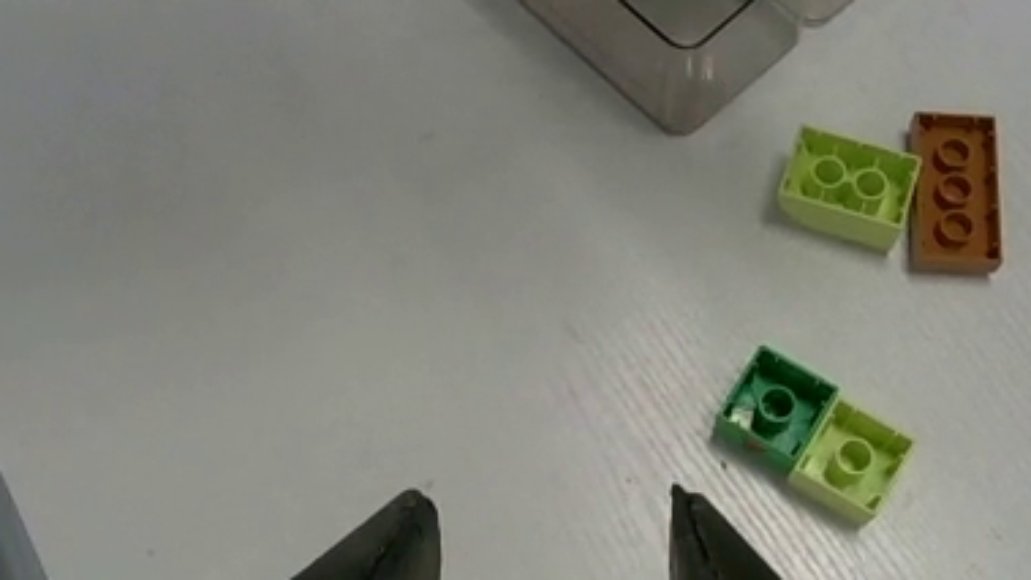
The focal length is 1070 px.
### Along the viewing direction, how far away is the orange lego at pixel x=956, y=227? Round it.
Around 41 centimetres.

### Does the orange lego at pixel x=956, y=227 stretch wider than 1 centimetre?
yes

